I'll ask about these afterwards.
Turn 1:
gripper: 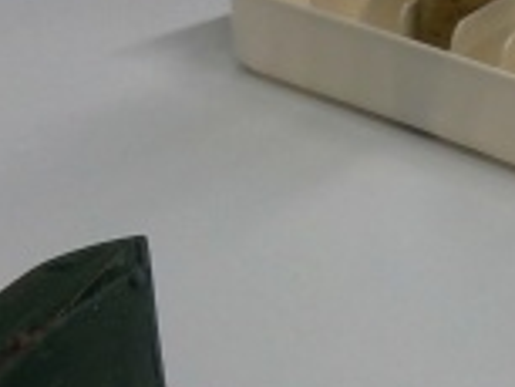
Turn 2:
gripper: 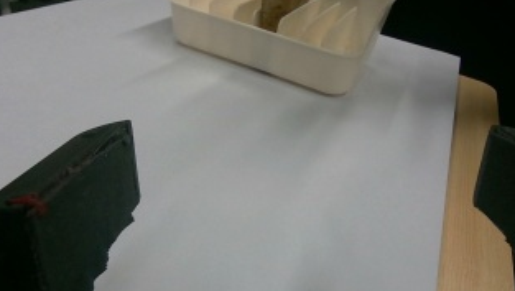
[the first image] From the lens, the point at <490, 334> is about 24.9 centimeters away.
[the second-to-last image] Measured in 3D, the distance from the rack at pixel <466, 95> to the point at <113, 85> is 18.1 centimeters.
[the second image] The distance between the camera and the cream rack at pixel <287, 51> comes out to 34.7 centimeters.
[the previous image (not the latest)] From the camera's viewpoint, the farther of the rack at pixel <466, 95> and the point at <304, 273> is the rack at pixel <466, 95>.
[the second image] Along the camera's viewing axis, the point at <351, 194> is 25.4 centimeters out.
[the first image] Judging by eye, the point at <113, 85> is 40.6 centimeters from the camera.
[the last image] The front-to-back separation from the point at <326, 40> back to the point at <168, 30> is 10.0 centimeters.
